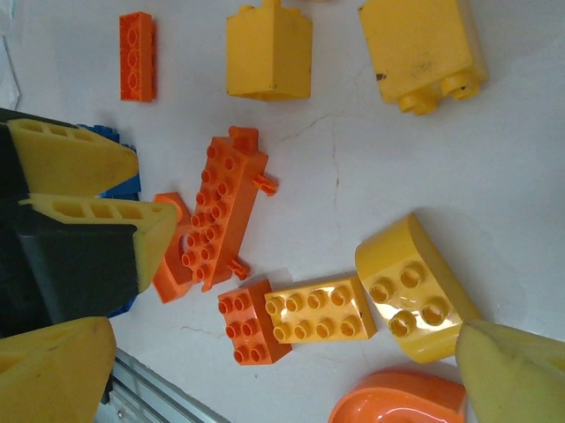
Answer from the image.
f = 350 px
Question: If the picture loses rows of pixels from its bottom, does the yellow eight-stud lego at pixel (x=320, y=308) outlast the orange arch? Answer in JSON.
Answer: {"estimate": "yes"}

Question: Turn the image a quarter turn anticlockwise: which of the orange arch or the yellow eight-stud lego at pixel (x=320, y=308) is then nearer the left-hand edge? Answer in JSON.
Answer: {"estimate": "the yellow eight-stud lego"}

